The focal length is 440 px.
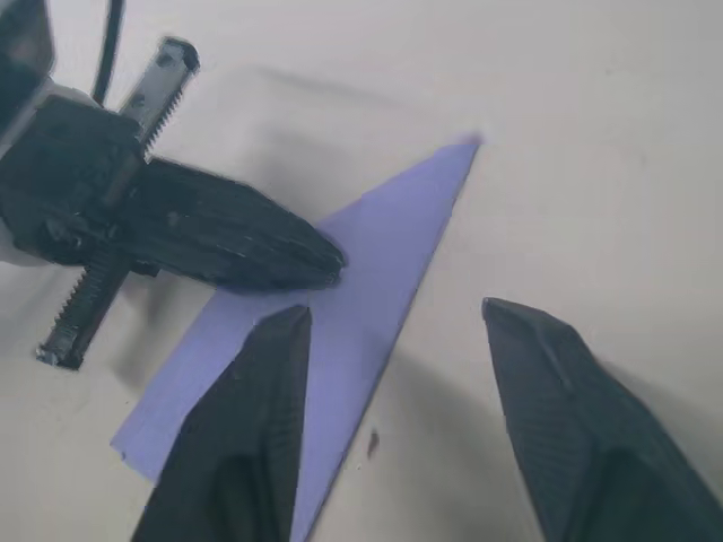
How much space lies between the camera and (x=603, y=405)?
0.204 ft

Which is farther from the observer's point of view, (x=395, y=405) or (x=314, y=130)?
(x=314, y=130)

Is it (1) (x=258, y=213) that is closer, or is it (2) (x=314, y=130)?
(1) (x=258, y=213)

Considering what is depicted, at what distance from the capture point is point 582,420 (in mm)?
61

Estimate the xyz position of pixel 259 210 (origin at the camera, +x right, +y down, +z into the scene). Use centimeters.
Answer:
(-3.1, -1.7, 13.2)

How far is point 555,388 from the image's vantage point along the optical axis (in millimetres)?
67

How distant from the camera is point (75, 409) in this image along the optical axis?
6.40 inches

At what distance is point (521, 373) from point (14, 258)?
0.16 metres

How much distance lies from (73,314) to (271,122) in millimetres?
110

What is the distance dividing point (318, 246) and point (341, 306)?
0.066ft

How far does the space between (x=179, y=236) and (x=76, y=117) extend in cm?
4.4

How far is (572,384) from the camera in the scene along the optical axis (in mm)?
64

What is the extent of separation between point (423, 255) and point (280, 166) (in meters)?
0.08

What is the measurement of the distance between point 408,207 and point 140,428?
0.12m

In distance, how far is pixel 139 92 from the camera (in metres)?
0.14

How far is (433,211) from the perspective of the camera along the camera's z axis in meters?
0.14

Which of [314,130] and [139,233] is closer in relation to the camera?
[139,233]

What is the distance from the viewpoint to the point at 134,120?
136 millimetres

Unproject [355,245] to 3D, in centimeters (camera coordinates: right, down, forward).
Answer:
(-0.2, -0.7, 14.5)

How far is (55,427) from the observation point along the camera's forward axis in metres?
0.16

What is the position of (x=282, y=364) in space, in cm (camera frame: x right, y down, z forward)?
(-1.3, 1.5, 7.1)
